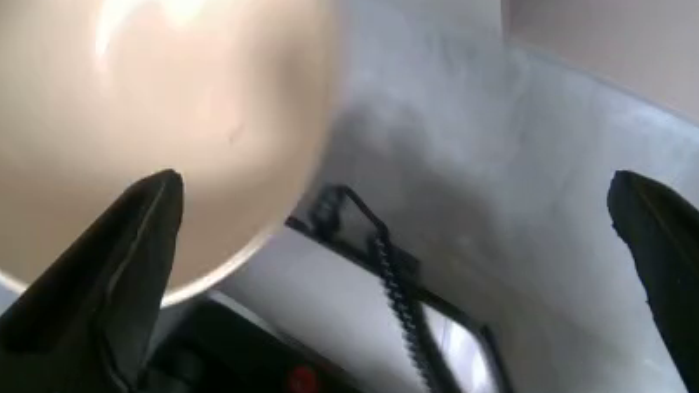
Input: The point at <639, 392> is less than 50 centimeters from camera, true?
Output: no
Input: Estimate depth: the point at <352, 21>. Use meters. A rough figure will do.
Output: Looking through the camera, the point at <352, 21> is about 0.76 meters away.
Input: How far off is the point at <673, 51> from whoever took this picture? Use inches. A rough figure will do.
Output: From the lens, the point at <673, 51> is about 21 inches away.
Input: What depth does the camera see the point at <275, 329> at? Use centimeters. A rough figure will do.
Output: The camera is separated from the point at <275, 329> by 53 centimeters.
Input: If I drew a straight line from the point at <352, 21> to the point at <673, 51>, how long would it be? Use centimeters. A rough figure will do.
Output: The distance of the point at <352, 21> from the point at <673, 51> is about 39 centimeters.
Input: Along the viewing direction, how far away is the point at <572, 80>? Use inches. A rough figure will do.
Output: The point at <572, 80> is at a depth of 27 inches.
